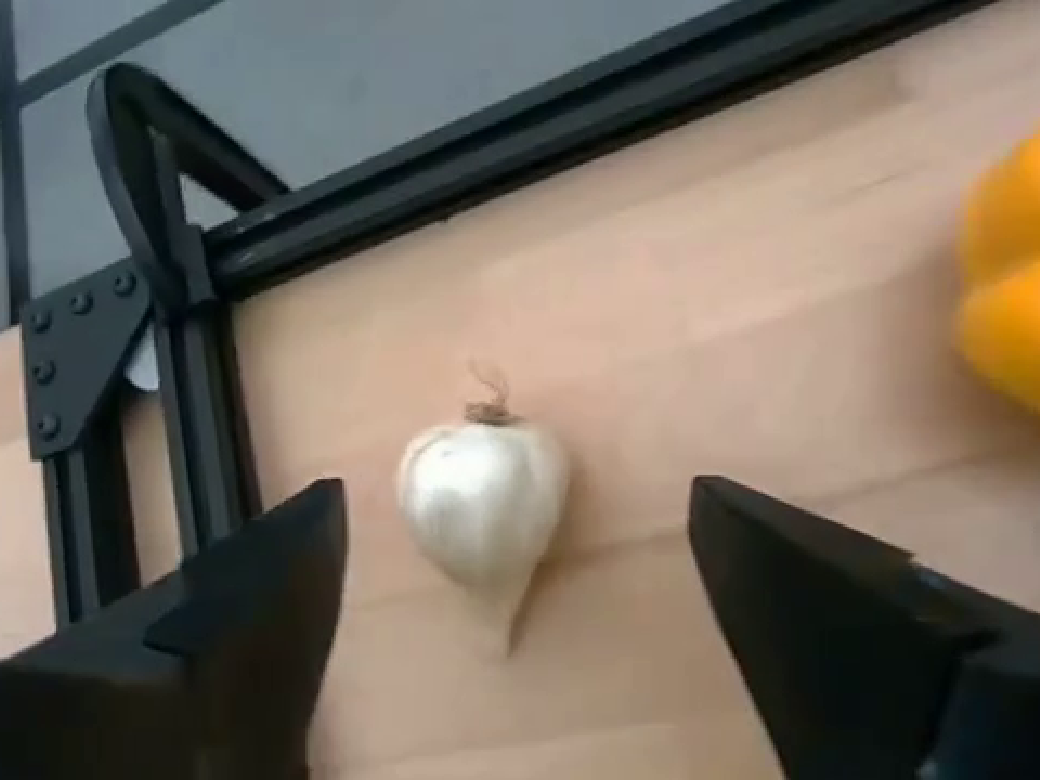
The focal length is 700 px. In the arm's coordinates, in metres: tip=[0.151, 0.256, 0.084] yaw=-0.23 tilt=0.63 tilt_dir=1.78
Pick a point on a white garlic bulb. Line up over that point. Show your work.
White garlic bulb: pixel (482, 497)
Where the gripper would land: (587, 533)
Offset right in the image ≈ -0.019 m
Offset up in the image ≈ 0.008 m
Image right, in the arm's axes = (cos(yaw), sin(yaw)) = (cos(-0.23), sin(-0.23)) = (0.974, -0.228)
Image up, in the arm's axes = (-sin(yaw), cos(yaw)) = (0.228, 0.974)
Move = offset right × image right + offset up × image up = -0.019 × (0.974, -0.228) + 0.008 × (0.228, 0.974) = (-0.017, 0.012) m
Target = tip + move = (0.151, 0.256) + (-0.017, 0.012) = (0.134, 0.268) m
Length of the move = √((-0.017)² + 0.012²) = 0.021 m
Lined up to begin with (within 0.02 m)? 0.021 ≥ 0.02, so no
